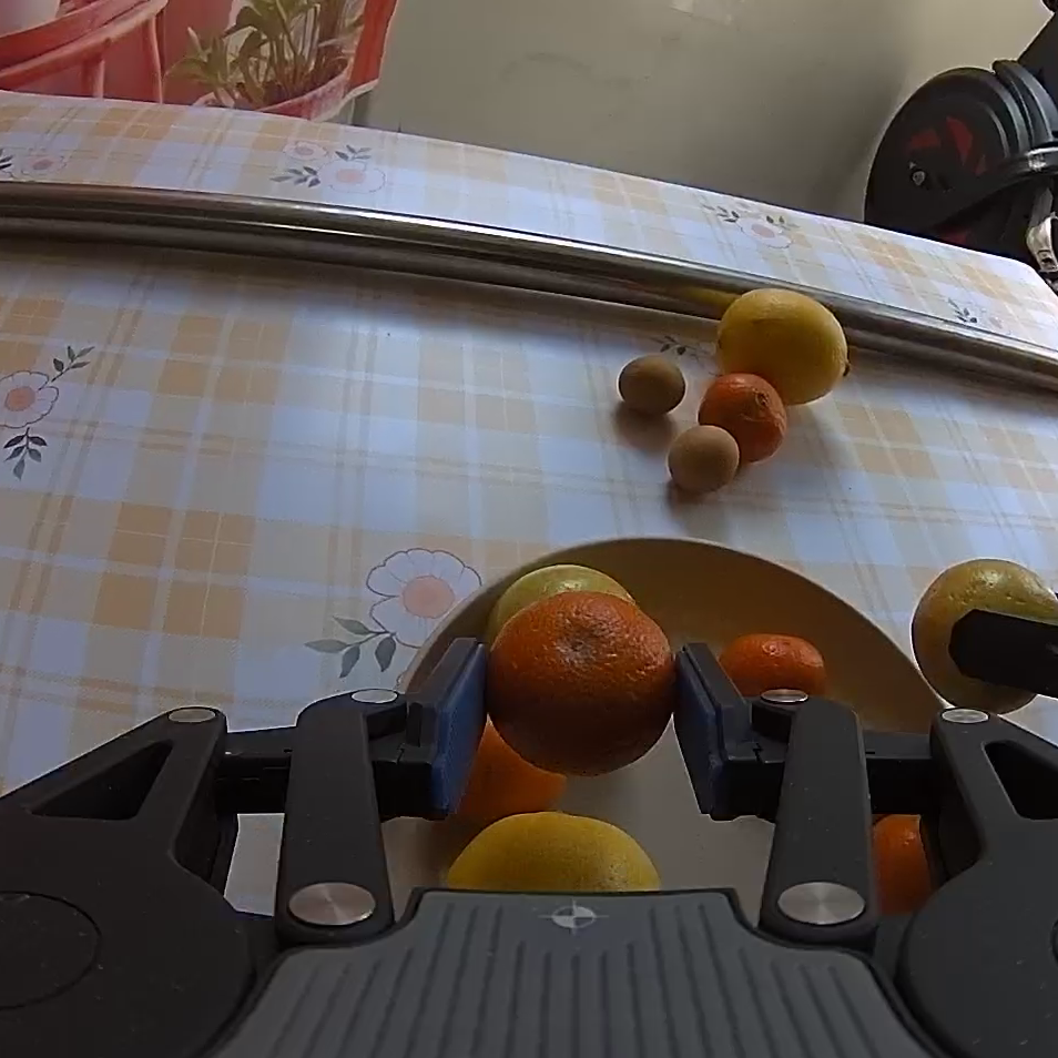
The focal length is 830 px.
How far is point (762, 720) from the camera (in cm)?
10.7
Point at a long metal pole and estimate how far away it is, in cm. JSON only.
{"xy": [624, 286], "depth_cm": 39.9}
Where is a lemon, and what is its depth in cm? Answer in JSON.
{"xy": [520, 852], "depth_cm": 16.8}
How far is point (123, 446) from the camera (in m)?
0.269
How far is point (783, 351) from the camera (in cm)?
36.0
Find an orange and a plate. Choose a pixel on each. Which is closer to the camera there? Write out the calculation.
Orange: at (581, 692), depth ~ 12.9 cm
Plate: at (704, 592), depth ~ 28.2 cm
Comparison: 12.9 < 28.2
Answer: orange
